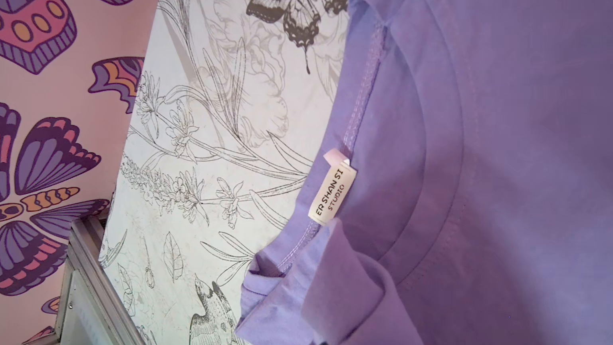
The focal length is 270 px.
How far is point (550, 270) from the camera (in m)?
0.120
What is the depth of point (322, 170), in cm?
17.0
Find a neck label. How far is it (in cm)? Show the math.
Position in the image: (332, 190)
Opposite edges: (324, 225), (343, 154)
Size in pixels = √((343 - 324)² + (225 - 154)²) = 73 px
Real size ≈ 4.3 cm
Depth = focal length · real size / size in pixels = 270 · 4.3 / 73 = 15.9 cm
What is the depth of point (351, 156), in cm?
15.9
